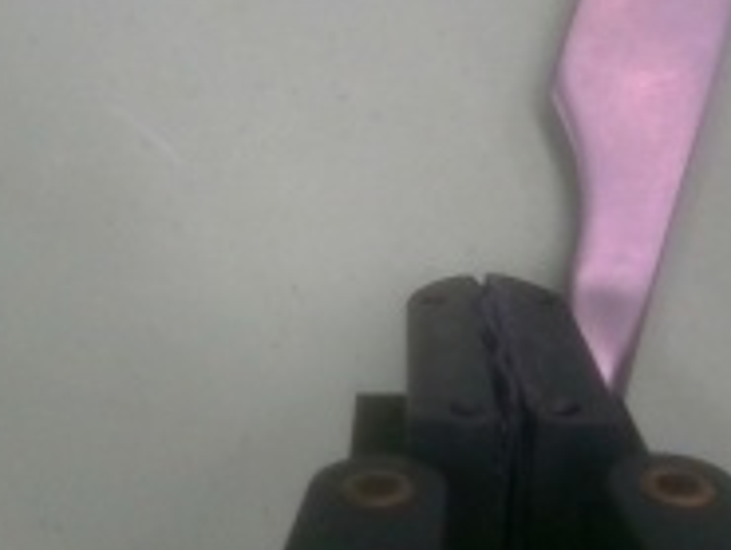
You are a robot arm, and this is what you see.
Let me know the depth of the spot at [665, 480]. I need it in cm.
7.0 cm
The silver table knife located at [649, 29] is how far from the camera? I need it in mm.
121 mm
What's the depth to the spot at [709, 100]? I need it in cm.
11.9 cm
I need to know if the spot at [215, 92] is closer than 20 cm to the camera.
yes
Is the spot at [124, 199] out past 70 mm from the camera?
yes
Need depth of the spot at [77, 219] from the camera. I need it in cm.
12.4 cm
